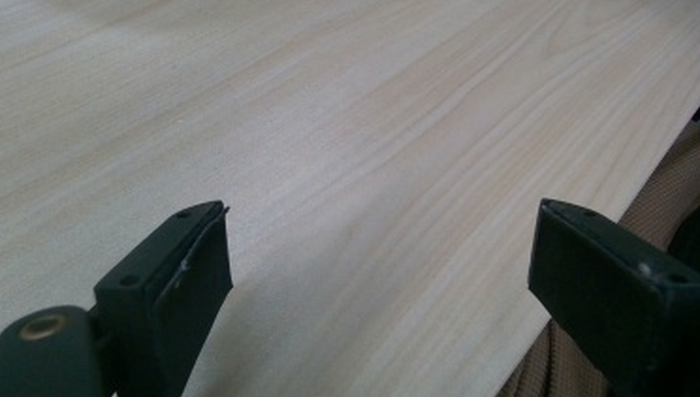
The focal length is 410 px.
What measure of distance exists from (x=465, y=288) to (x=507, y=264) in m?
0.020

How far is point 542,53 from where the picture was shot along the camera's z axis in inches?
7.96

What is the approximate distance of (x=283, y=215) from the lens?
13.8cm

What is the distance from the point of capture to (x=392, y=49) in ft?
0.593

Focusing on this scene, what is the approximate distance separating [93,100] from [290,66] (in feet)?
0.240

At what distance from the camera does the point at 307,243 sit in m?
0.135

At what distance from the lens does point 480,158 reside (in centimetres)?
16.6

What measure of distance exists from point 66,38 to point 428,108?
0.464ft

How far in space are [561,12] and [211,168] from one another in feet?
0.662

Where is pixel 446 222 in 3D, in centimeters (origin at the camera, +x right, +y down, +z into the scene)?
(3.5, 0.9, 15.0)

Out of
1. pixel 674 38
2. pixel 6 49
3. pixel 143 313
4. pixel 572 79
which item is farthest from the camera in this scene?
pixel 674 38

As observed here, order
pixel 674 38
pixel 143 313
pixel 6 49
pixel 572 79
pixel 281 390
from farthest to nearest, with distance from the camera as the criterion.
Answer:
pixel 674 38
pixel 572 79
pixel 6 49
pixel 281 390
pixel 143 313

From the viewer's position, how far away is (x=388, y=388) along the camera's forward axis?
0.122 m

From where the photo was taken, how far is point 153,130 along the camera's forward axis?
5.49 inches

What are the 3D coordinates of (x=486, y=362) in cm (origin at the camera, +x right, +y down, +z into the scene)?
(4.4, 5.3, 13.3)

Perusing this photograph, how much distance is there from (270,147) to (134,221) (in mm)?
51

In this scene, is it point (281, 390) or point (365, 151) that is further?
point (365, 151)

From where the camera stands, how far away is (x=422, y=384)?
12.5 cm

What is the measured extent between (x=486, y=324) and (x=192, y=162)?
11.4 cm

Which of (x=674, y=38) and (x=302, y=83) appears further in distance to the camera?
(x=674, y=38)

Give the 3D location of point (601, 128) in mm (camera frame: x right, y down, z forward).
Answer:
(115, -32, 189)

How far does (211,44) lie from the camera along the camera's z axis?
0.525 feet

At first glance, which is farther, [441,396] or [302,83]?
[302,83]
